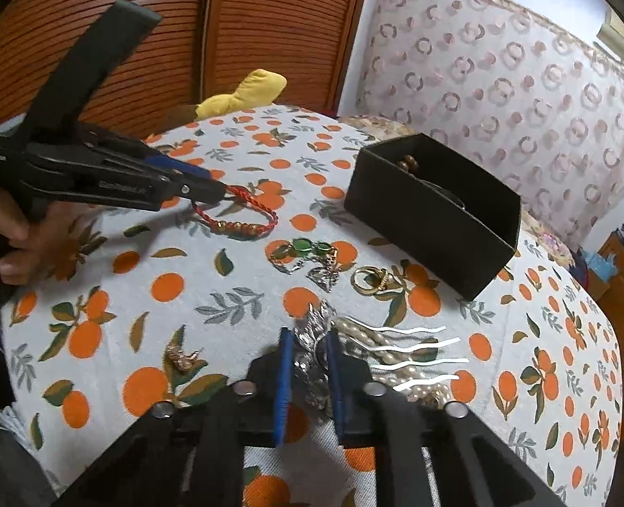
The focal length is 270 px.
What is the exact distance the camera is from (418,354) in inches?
5.43

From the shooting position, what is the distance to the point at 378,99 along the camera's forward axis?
190.1 centimetres

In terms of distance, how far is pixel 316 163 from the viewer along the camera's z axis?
0.888 ft

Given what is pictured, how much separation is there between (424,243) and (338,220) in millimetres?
68

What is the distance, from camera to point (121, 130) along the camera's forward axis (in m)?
0.57

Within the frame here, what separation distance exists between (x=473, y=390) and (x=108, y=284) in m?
0.23

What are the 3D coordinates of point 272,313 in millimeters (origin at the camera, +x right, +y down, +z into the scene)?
(-22, 33, 143)

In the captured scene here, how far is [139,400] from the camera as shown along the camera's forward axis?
3.70 inches

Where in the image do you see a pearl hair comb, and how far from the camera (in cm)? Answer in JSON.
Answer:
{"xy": [397, 356], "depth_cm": 13.5}

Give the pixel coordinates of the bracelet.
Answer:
[241,221]

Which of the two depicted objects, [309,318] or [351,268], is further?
[351,268]

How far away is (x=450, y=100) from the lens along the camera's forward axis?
1.54m

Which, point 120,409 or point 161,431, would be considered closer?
point 161,431

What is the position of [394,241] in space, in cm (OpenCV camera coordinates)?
(6.3, -1.0, 19.9)

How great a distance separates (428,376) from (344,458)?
65 mm

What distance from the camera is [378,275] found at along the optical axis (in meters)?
0.17

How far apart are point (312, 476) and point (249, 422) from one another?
0.06 meters

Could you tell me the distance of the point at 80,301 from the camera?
0.12 meters

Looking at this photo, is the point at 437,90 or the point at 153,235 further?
the point at 437,90
